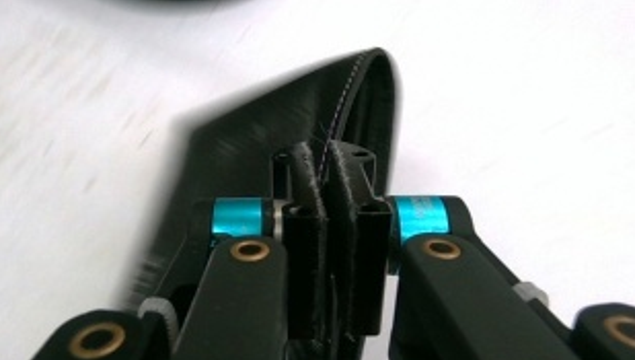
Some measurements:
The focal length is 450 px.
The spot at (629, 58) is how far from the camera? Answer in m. It's 0.258 metres away.
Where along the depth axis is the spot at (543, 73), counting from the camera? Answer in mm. The depth is 247 millimetres.
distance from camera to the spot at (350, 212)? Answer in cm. That's 9.1 centimetres.
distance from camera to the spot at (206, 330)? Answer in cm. It's 5.7 centimetres away.
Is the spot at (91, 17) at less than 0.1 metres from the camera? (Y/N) N
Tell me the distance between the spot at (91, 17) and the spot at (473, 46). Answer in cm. Straight line: 21.7 centimetres.
